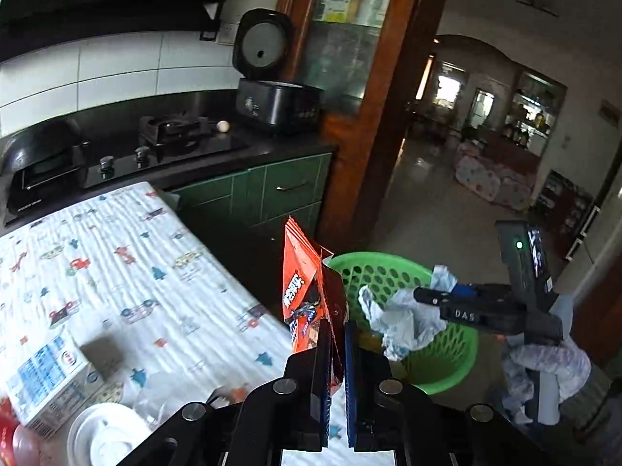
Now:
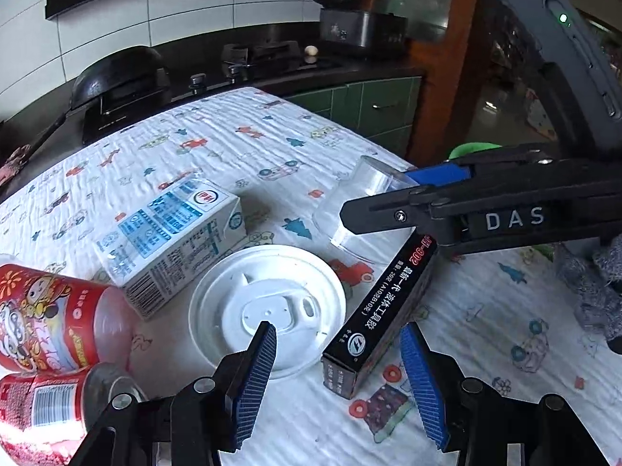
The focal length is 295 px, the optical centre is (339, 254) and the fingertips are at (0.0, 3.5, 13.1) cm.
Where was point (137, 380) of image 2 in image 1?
out of view
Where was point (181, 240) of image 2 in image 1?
[55, 397]
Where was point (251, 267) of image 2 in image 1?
[104, 417]
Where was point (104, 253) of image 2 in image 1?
[12, 393]
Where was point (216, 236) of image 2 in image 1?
[80, 389]
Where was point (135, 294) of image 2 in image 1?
[34, 428]
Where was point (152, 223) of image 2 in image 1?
[37, 375]
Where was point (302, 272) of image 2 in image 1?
[135, 427]
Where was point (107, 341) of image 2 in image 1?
[24, 459]
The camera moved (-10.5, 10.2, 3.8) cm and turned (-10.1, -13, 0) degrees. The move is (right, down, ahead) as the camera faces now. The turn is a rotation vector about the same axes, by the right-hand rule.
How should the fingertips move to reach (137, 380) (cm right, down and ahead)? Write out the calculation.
Match in image 1: out of view, so can't triangulate
Estimated depth ≈ 14.1 cm
Right of the camera ≈ -12.8 cm
Down from the camera ≈ 8.0 cm
From the fingertips = (right, down, depth) - fingertips = (-12.8, 8.0, 14.1) - (0.0, 3.5, 13.1) = (-12.8, 4.5, 1.0) cm
Would closing now pinch that exact spot? no
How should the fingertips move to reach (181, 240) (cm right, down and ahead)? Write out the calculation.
Match in image 1: (55, 397)
Lens distortion: too large to triangulate
Estimated depth ≈ 17.0 cm
Right of the camera ≈ -10.1 cm
Down from the camera ≈ -0.9 cm
From the fingertips = (right, down, depth) - fingertips = (-10.1, -0.9, 17.0) - (0.0, 3.5, 13.1) = (-10.1, -4.4, 3.9) cm
Would closing now pinch that exact spot? no
